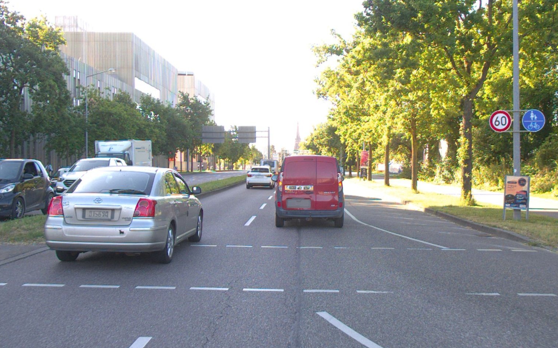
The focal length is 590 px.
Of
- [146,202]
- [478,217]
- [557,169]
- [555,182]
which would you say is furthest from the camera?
[557,169]

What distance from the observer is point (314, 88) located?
51736 millimetres

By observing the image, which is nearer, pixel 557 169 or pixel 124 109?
pixel 557 169

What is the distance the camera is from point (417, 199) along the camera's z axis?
87.0 ft

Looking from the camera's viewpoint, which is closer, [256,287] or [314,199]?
[256,287]

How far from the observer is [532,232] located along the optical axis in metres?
13.3

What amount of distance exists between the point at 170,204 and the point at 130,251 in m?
1.38

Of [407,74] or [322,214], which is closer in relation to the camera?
[322,214]

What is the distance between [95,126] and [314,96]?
19327 mm

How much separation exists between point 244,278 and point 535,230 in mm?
8104

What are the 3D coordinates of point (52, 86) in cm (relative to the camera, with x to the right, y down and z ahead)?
(-1462, -542, 3913)

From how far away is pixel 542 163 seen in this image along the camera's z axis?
31.3 meters

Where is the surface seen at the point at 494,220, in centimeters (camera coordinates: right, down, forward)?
(591, 121, 1605)

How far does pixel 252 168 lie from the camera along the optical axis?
125ft

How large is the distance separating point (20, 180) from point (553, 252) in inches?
509

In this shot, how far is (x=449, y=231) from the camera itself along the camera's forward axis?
14685mm

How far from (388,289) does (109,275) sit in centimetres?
390

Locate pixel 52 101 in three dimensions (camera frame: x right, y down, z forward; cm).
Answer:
(-1631, -497, 4363)

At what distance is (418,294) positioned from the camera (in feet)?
24.5

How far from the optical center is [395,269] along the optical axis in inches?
361

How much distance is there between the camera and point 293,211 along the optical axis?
1425cm

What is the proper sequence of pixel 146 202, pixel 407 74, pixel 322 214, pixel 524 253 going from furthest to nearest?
pixel 407 74
pixel 322 214
pixel 524 253
pixel 146 202

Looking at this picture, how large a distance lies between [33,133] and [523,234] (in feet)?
135
